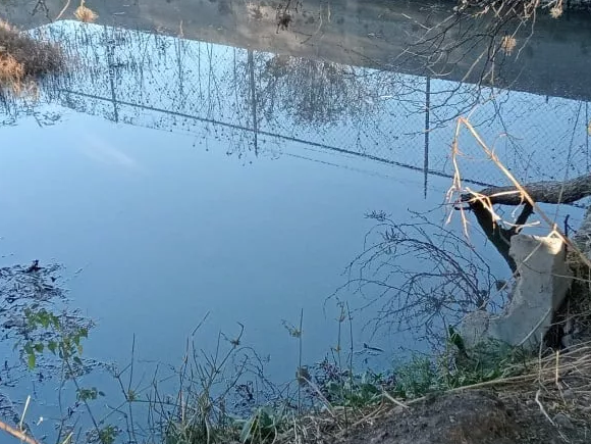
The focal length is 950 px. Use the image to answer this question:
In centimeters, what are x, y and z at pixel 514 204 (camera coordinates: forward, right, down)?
(701, 161, -13)

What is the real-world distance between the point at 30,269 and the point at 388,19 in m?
7.65

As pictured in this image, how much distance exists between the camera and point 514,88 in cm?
1044

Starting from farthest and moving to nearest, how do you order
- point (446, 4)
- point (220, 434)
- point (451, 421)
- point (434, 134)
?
point (446, 4) > point (434, 134) > point (220, 434) > point (451, 421)

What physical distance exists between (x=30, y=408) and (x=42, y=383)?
298mm

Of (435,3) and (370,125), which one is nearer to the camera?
(370,125)

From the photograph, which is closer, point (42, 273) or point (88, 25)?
point (42, 273)

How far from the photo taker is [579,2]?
12.8 metres

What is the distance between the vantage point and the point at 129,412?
207 inches

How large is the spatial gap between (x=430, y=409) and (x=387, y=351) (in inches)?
99.3

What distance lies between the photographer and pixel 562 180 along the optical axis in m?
7.44

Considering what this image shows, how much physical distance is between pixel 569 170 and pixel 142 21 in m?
7.79

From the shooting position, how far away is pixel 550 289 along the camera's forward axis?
4477 mm

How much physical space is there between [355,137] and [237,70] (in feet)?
9.38

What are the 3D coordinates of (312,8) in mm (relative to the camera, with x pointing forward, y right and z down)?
(13722, 244, -3107)

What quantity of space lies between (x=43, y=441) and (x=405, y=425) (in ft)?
8.29

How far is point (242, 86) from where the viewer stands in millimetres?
11036

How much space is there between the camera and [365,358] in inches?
228

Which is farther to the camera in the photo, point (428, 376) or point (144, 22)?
point (144, 22)

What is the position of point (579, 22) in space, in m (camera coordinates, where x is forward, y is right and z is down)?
(12.50, 3.74, -2.62)

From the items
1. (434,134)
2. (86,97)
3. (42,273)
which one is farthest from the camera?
(86,97)

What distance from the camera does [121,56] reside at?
1226cm

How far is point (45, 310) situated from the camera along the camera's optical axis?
6.39m
